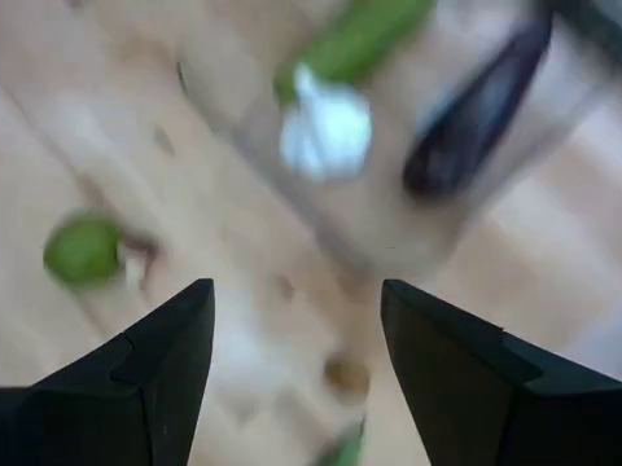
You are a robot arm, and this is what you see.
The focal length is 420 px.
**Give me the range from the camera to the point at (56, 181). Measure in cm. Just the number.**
30.4

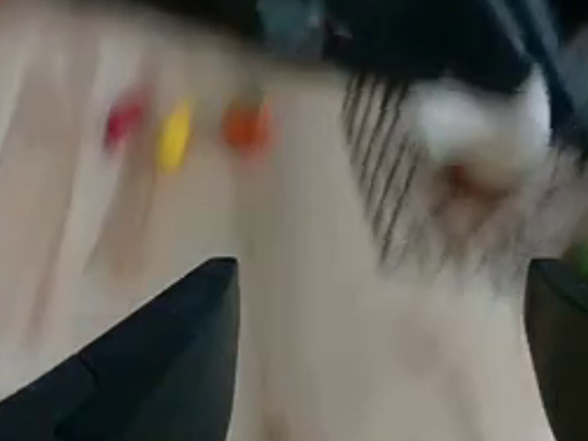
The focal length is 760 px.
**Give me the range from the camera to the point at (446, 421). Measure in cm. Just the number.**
38.9

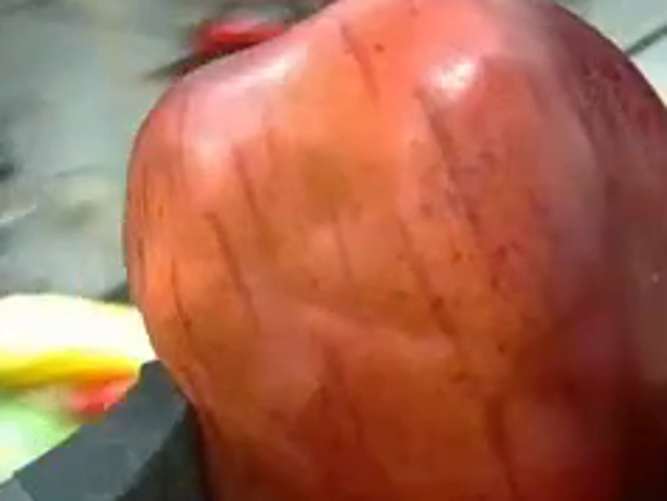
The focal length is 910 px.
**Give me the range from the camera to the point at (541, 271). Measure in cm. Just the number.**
8.3

